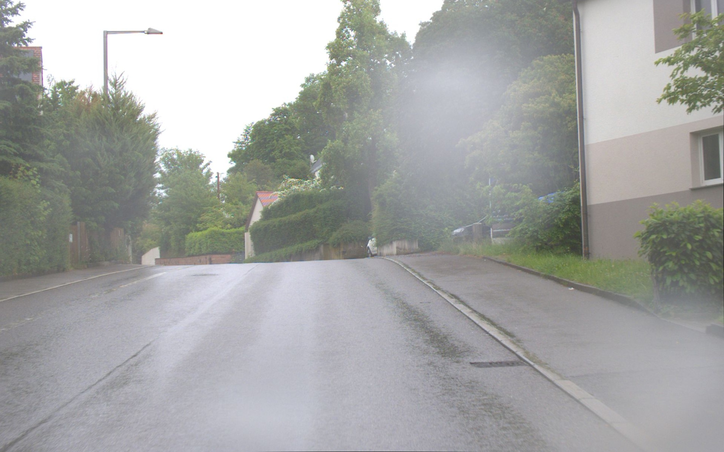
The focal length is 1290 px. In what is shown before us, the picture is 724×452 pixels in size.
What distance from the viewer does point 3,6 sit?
32.6 meters

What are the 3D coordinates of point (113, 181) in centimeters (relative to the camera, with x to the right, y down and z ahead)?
(-763, -123, 4002)

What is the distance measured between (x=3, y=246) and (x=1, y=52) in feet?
21.1

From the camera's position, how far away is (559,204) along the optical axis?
97.8 ft

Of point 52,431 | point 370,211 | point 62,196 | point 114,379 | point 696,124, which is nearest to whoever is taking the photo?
point 52,431

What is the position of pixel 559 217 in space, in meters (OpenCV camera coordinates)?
(4.65, -0.10, 30.09)

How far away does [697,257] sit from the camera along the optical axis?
15478 millimetres

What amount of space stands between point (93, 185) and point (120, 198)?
134 centimetres

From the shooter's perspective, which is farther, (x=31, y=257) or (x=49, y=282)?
(x=31, y=257)

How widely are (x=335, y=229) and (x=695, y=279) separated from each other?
6032 centimetres

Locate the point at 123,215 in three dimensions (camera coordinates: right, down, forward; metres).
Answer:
(-7.73, -0.20, 42.20)

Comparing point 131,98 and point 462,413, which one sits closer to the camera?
point 462,413

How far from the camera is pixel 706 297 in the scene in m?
15.6

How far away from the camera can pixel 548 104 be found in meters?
34.1

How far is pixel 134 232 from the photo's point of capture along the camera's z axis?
159ft

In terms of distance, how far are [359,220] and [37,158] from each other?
41.8m

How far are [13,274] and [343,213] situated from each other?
46.8 meters

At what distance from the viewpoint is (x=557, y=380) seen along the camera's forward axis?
11195mm

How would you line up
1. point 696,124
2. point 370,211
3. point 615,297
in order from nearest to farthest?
point 615,297 → point 696,124 → point 370,211

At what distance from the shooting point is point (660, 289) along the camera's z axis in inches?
679

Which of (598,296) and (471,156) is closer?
(598,296)

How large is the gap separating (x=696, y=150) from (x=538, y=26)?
54.2 ft

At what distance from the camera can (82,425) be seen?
9222 mm
